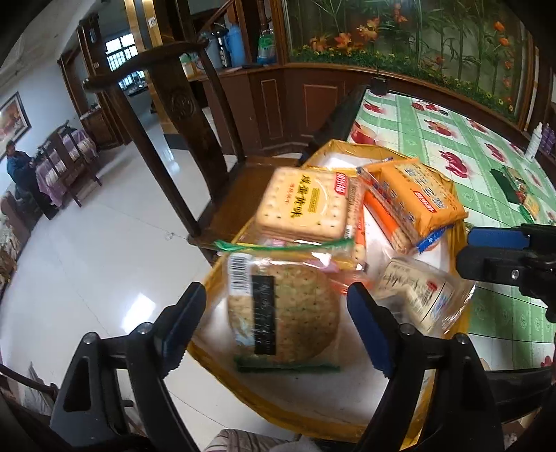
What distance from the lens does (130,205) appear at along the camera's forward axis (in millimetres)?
1517

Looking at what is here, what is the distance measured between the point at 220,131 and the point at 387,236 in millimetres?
1696

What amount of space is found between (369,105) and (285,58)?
1.038 m

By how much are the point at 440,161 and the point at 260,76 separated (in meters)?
1.277

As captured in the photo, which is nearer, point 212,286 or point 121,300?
point 212,286

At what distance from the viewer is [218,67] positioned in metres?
1.208

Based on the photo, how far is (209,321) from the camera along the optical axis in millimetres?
154

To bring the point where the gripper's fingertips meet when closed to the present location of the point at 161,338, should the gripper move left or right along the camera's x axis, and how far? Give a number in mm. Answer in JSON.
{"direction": "left", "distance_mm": 43}

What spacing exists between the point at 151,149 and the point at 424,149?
0.559m

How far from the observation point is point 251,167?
0.763m

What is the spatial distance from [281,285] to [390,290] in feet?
0.249

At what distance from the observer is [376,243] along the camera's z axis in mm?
198

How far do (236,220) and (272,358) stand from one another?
1.665 feet

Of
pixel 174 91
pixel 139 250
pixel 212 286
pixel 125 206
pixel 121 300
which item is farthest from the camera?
pixel 125 206

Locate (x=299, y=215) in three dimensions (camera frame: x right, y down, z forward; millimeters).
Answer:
(17, -10, 153)

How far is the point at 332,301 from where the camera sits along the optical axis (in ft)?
0.391

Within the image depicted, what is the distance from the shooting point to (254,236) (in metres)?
0.156

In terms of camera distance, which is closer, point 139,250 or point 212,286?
point 212,286

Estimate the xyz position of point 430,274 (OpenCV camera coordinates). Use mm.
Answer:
(111, 32, 122)

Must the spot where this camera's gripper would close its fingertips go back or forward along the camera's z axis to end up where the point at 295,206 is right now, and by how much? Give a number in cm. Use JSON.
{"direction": "forward", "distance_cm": 2.9}

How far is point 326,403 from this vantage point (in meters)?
0.113

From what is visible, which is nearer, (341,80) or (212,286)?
(212,286)

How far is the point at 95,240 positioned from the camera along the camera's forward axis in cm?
132.5

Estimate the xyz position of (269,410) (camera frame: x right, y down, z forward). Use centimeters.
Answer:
(-0.4, 10.5, 9.2)

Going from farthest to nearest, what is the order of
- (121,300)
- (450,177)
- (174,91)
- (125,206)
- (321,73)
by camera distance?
1. (125,206)
2. (321,73)
3. (121,300)
4. (174,91)
5. (450,177)

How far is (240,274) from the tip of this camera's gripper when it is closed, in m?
0.023

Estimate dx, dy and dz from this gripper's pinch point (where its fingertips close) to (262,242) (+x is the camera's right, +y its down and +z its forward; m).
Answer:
(-0.009, -0.025, 0.023)
